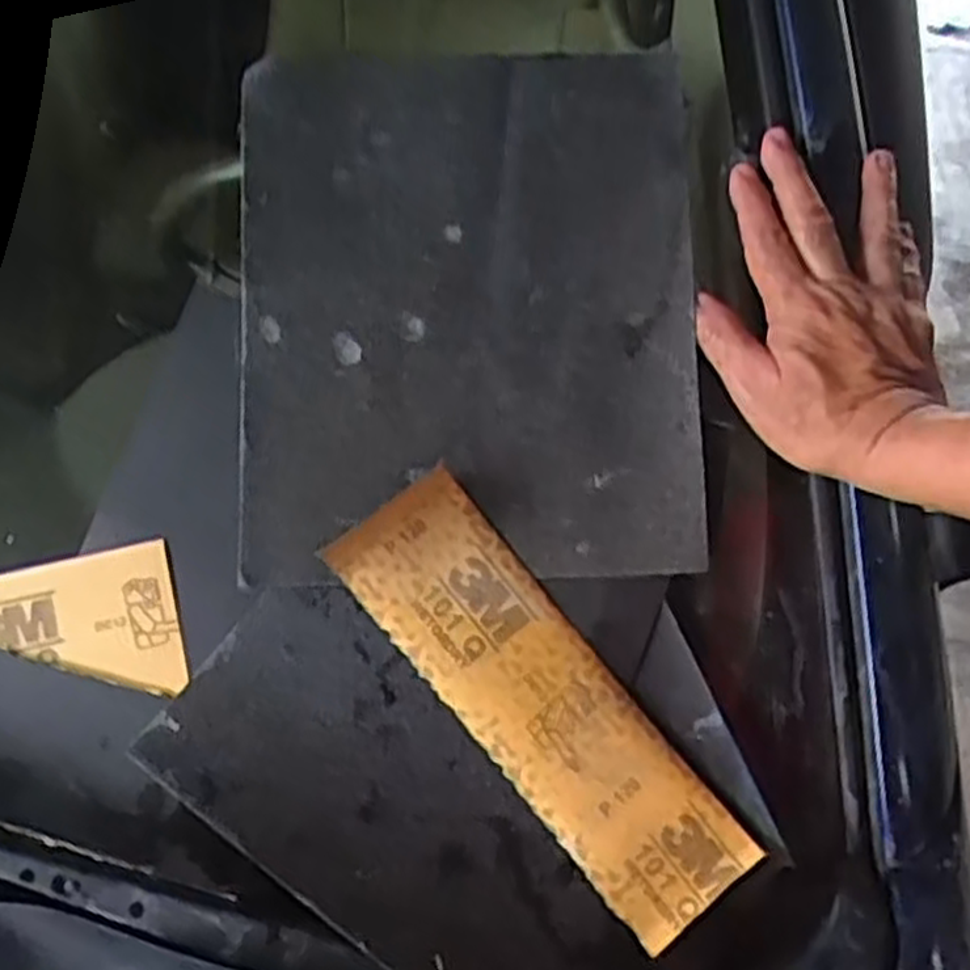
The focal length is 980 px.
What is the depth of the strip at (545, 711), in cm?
47.5
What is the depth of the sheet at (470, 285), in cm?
50.7
